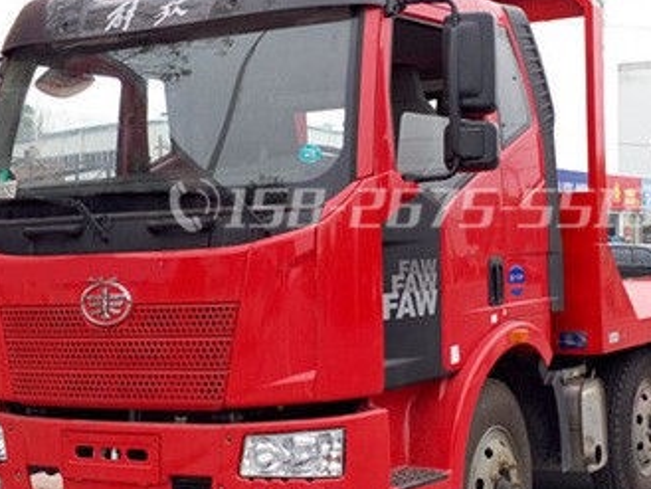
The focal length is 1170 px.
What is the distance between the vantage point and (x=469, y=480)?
4827 mm

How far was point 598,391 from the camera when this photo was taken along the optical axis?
589 centimetres

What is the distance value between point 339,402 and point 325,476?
29 centimetres

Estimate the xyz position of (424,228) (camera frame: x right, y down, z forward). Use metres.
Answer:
(0.39, -0.06, 4.65)

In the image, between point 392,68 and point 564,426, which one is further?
point 564,426

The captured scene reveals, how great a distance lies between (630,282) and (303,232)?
597 cm

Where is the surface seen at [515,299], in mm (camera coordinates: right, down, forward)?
(868, 253, 5312)

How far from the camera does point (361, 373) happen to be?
4294 millimetres

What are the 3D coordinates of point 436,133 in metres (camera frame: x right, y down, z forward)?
(0.45, -0.45, 4.67)

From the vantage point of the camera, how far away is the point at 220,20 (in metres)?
4.68

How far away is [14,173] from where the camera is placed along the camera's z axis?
501 cm

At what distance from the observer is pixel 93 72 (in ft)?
16.4

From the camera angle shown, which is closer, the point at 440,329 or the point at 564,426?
the point at 440,329

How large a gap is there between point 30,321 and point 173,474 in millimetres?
887

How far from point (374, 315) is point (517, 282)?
3.96ft

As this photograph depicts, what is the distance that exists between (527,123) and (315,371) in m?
1.90

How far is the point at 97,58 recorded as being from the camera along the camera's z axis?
16.4 ft

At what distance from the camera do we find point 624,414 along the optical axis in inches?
247

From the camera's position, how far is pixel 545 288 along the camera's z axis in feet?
18.5

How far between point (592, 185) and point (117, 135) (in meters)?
2.52
